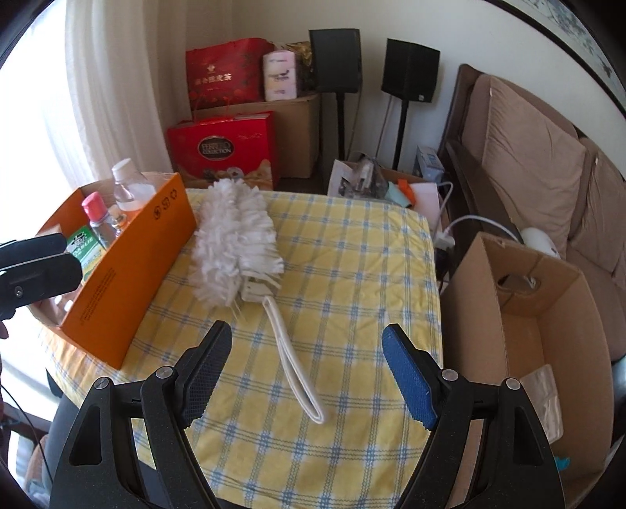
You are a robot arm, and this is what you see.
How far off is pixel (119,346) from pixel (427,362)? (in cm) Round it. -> Straight line: 27 centimetres.
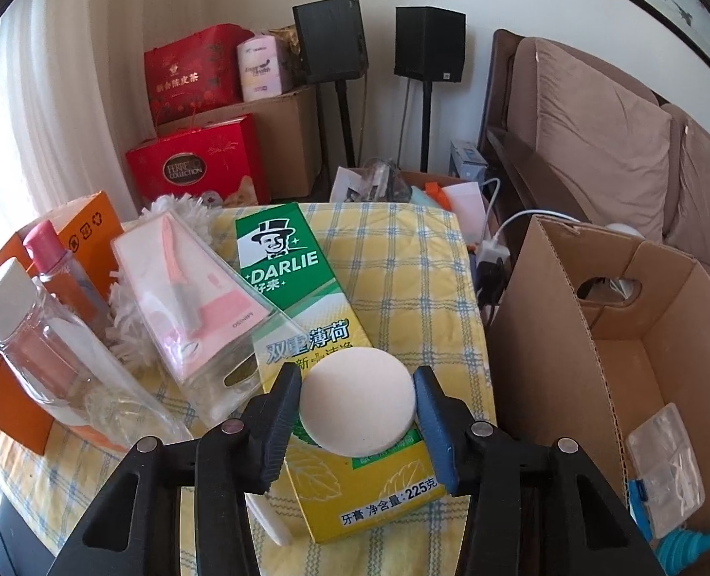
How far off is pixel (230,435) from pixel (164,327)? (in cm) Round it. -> Straight line: 11 centimetres.
